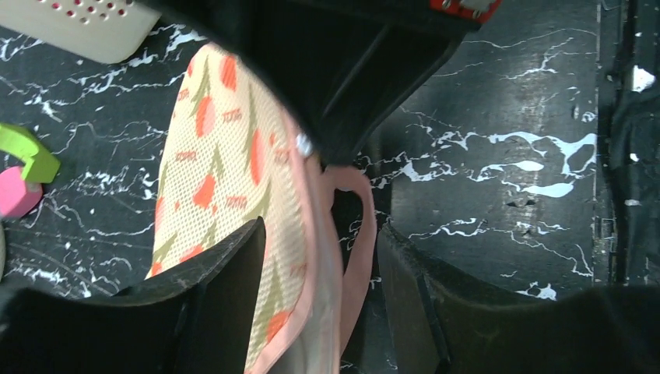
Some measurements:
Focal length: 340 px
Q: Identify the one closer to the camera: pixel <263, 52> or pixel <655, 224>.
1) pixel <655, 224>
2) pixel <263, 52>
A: 2) pixel <263, 52>
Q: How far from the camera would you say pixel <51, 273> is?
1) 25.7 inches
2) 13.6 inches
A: 2) 13.6 inches
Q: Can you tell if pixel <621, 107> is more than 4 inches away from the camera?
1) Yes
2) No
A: 1) Yes
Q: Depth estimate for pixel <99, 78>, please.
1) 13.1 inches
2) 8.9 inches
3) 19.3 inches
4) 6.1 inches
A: 1) 13.1 inches
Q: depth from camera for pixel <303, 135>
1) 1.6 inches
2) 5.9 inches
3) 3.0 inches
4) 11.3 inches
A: 2) 5.9 inches
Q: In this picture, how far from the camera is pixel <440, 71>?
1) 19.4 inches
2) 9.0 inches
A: 2) 9.0 inches
